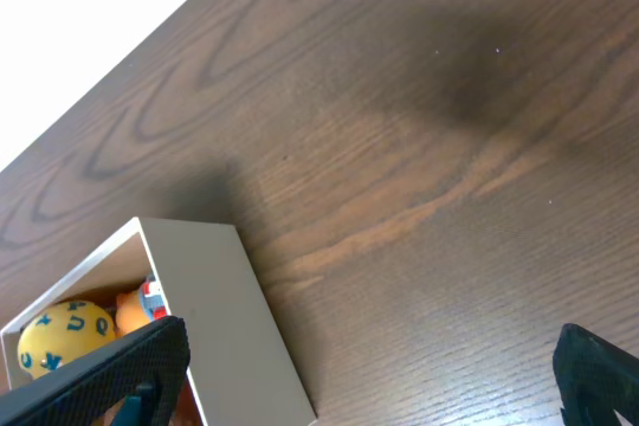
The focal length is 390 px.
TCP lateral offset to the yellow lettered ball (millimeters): left 230
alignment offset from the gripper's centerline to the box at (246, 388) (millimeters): left 83 / down 149
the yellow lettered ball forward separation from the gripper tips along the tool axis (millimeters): 157
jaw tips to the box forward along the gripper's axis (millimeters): 116
